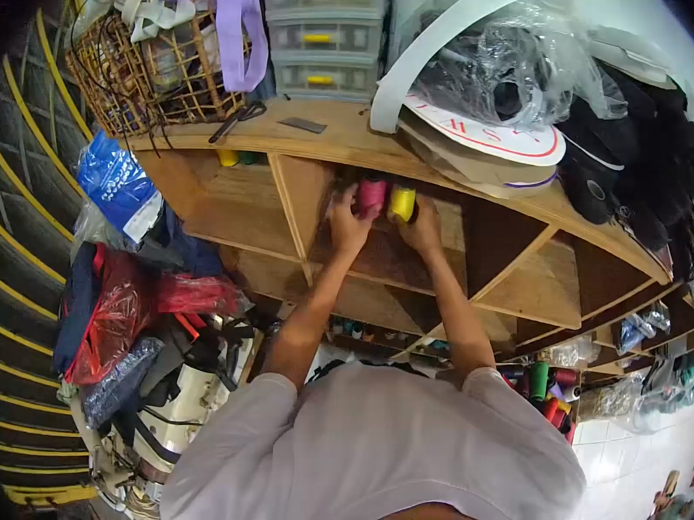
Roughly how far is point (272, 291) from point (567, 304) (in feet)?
2.785

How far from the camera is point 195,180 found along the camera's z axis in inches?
22.36

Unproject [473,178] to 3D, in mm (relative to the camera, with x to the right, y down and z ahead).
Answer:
(103, -68, 194)

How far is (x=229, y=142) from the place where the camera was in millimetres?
281

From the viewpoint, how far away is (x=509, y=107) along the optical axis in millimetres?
158

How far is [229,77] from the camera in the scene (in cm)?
21.5

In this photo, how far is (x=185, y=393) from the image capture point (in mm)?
530

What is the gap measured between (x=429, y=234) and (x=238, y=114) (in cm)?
35.5

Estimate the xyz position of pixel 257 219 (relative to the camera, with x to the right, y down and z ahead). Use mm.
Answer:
(-208, -96, 596)

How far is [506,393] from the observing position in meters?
0.264

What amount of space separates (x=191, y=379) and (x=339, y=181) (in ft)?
2.023

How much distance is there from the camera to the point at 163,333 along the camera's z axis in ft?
1.771

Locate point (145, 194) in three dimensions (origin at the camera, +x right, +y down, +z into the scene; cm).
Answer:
(-54.7, -18.6, 55.7)

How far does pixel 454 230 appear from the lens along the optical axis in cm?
54.2

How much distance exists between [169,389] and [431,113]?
76.0 cm

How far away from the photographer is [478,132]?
18.5 cm
